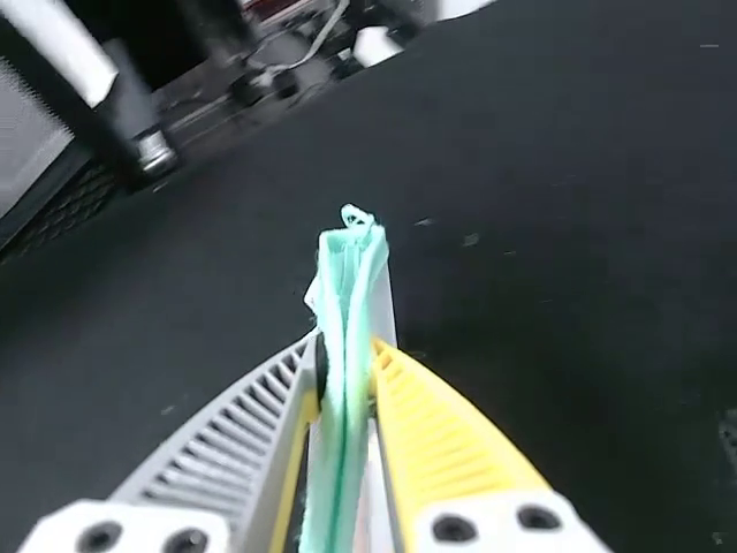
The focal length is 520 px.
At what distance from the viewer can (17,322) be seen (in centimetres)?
33.6

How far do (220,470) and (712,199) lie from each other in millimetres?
313

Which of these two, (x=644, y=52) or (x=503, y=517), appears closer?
(x=503, y=517)

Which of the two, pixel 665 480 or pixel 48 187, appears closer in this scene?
pixel 665 480

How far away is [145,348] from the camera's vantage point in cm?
31.3

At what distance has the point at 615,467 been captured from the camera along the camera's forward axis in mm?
256

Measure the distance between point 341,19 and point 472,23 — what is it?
104 millimetres

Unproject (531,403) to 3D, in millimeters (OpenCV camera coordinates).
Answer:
(90, 69, 271)

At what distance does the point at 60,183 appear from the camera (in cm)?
39.2

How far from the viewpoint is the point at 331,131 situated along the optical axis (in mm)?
347

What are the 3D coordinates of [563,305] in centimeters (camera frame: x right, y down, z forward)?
(11.3, 2.0, 28.6)

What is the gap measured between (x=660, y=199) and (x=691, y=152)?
37 millimetres

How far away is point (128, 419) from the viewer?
0.979 feet

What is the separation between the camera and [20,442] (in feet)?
0.999

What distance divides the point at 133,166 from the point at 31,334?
13.4 centimetres

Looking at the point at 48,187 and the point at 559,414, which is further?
the point at 48,187

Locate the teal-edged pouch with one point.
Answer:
[351, 266]

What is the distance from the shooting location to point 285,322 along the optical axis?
0.303 metres
